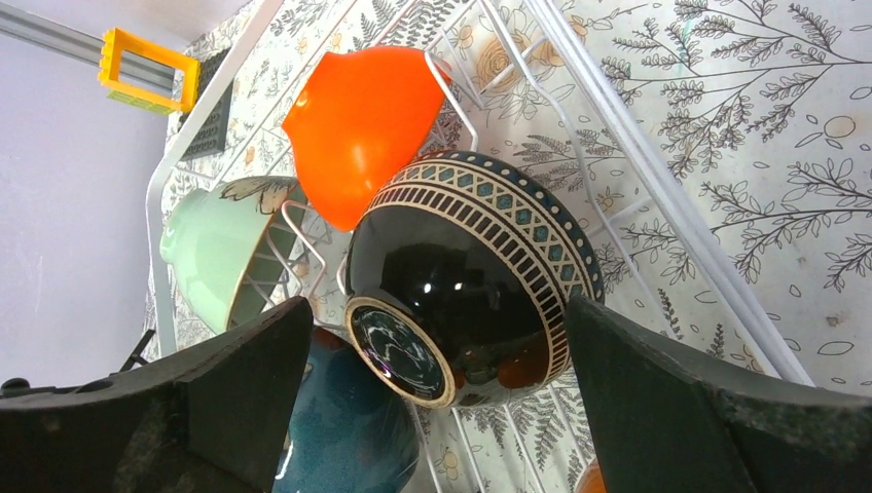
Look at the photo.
The black bowl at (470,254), relative to the gripper: left side or right side?
Answer:
right
How far is the black bowl from me, looking through this camera? Use cm.
Answer:
14.5
